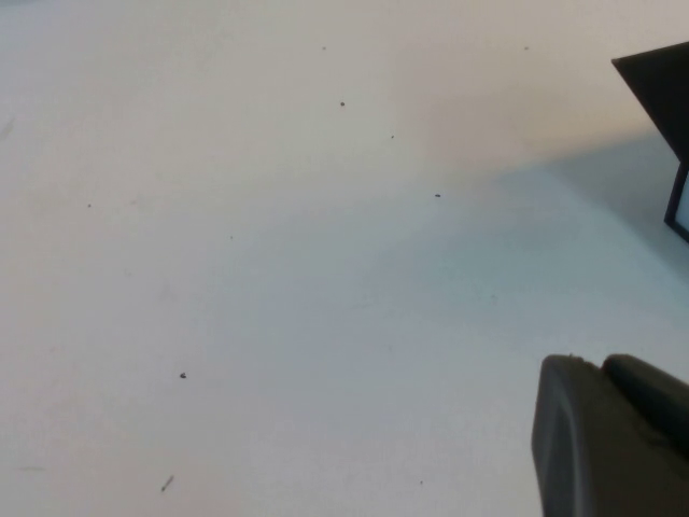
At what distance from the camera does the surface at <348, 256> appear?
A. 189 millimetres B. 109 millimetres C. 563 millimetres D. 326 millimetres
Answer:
D. 326 millimetres
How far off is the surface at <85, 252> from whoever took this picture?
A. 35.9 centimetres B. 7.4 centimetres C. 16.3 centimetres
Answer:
A. 35.9 centimetres
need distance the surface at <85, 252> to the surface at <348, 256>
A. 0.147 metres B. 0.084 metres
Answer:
A. 0.147 metres
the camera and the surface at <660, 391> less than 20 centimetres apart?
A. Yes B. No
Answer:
A. Yes
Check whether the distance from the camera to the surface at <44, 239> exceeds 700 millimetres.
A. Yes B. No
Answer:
B. No
